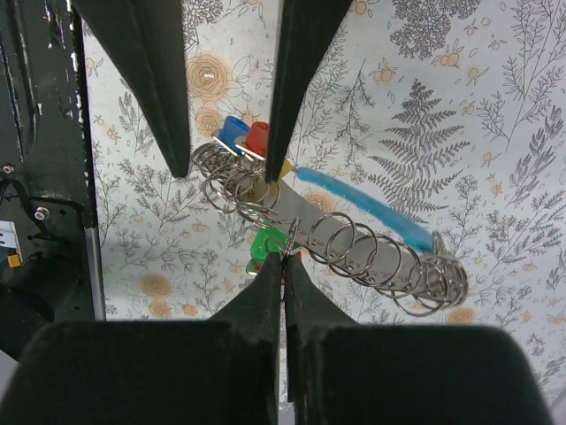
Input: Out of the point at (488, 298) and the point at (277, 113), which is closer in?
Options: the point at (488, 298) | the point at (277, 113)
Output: the point at (277, 113)
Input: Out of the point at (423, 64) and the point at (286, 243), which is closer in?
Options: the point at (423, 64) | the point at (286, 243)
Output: the point at (286, 243)
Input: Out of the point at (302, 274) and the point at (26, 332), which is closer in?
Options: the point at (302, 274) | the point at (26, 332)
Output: the point at (302, 274)
